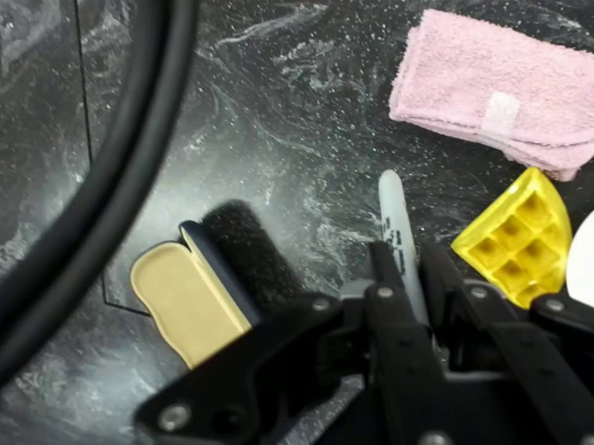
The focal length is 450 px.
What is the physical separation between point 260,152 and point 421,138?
142 millimetres

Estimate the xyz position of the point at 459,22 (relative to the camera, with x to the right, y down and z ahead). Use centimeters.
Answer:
(10.9, -13.5, 30.1)

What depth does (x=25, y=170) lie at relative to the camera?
0.526 meters

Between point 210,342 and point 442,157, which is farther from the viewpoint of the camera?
point 210,342

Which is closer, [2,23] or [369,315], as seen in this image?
[369,315]

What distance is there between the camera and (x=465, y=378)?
9.3 cm

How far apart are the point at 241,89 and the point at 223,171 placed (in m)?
0.078

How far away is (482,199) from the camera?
0.342m

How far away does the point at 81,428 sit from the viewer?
24.55 inches

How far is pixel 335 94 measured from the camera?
1.201 feet

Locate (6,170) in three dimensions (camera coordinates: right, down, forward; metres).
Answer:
(-0.332, -0.060, 0.537)

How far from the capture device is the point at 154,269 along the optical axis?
453mm

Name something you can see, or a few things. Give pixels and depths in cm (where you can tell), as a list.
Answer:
- towel (513, 86): 29.4 cm
- grey-white sharpie (393, 207)

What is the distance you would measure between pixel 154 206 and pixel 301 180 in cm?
16.6

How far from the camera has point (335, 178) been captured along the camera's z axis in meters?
0.385

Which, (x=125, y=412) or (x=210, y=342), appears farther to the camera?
(x=125, y=412)

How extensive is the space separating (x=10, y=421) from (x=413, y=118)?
714mm

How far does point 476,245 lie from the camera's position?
0.324 meters
